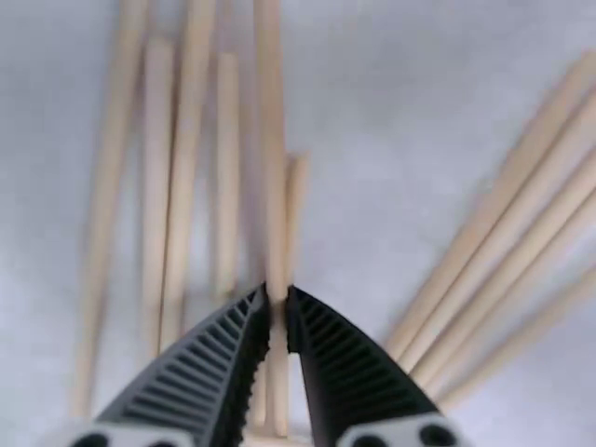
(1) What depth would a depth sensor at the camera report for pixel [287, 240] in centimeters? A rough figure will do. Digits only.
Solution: 12
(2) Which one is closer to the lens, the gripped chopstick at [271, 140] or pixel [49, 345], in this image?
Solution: gripped chopstick at [271, 140]
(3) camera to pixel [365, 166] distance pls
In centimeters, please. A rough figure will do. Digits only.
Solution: 11
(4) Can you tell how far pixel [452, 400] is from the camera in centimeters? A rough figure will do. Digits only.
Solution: 16
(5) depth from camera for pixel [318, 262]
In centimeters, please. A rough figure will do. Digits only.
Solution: 13
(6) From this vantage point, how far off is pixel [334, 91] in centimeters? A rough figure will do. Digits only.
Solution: 10
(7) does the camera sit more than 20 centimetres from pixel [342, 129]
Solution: no
